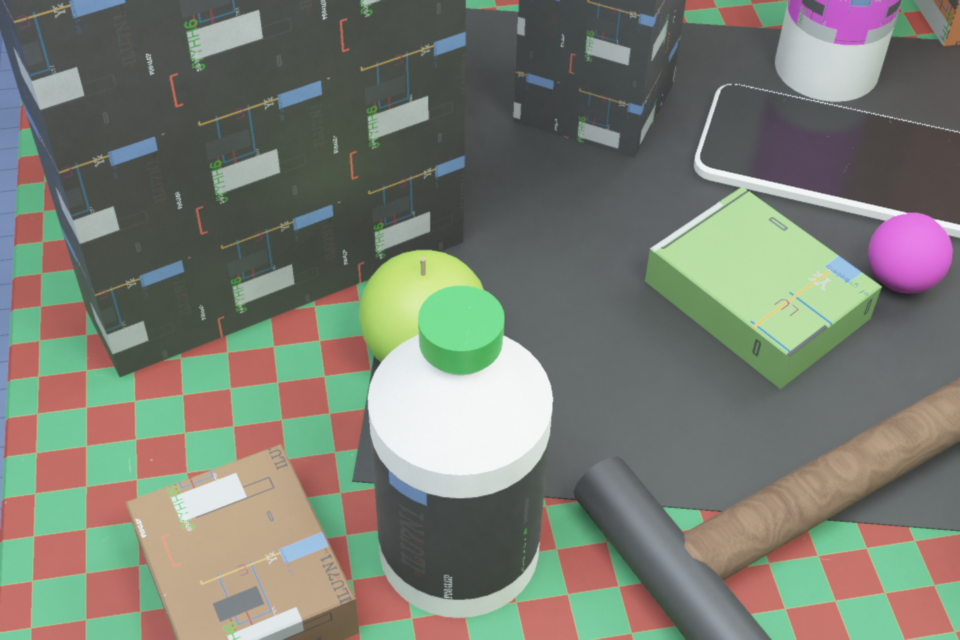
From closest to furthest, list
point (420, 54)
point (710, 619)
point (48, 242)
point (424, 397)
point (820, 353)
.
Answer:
point (424, 397), point (710, 619), point (420, 54), point (820, 353), point (48, 242)

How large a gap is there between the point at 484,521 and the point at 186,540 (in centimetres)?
12.9

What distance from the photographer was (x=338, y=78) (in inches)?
23.38

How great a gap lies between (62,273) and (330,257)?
0.141 meters

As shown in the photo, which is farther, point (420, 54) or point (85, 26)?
point (420, 54)

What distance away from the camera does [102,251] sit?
0.595 m

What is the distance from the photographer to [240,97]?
57.4cm

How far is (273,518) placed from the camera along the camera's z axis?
0.574 metres

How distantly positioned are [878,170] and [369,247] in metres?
0.278

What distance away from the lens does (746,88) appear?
786mm

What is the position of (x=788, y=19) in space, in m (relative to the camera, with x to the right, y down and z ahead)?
(0.173, -0.169, 0.781)

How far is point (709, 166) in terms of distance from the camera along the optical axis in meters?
0.744

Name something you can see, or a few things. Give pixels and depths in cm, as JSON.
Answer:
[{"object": "box", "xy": [761, 285], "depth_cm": 66.6}, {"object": "ball", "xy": [910, 253], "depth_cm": 67.0}]

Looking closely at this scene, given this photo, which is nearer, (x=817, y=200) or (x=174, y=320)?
(x=174, y=320)

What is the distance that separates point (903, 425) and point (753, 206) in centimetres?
14.4

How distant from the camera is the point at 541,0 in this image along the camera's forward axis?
2.320 feet

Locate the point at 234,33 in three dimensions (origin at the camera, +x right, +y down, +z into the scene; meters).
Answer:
(-0.097, -0.113, 0.550)

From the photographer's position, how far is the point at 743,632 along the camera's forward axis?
54.7cm
